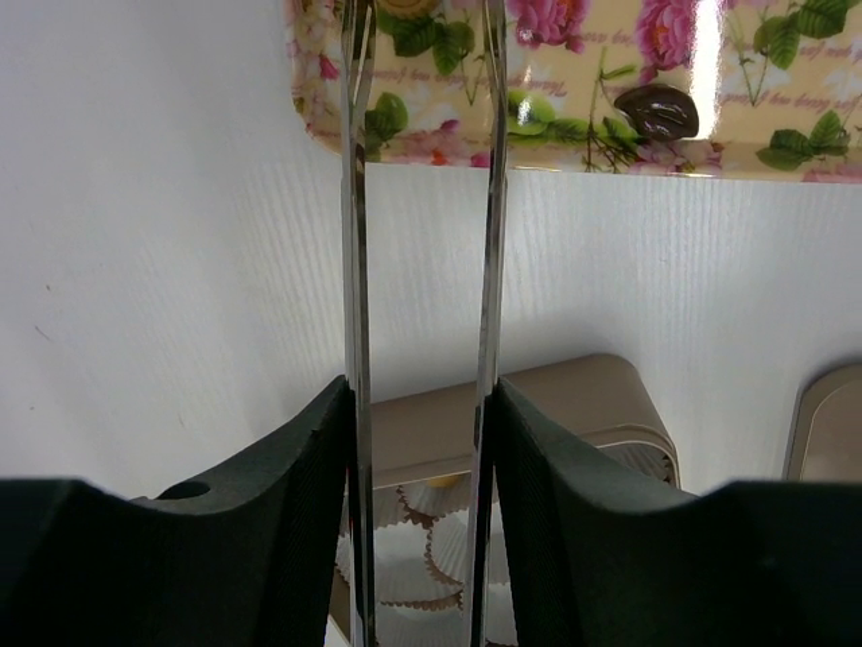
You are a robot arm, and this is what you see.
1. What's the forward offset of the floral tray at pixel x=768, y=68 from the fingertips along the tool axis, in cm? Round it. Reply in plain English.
Measured along the approach axis, the fingertips are short of the floral tray at pixel x=768, y=68 by 11 centimetres.
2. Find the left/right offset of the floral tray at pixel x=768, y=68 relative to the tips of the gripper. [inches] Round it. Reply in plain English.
Lining my fingers up with the floral tray at pixel x=768, y=68 takes a sideways move of 5 inches right.
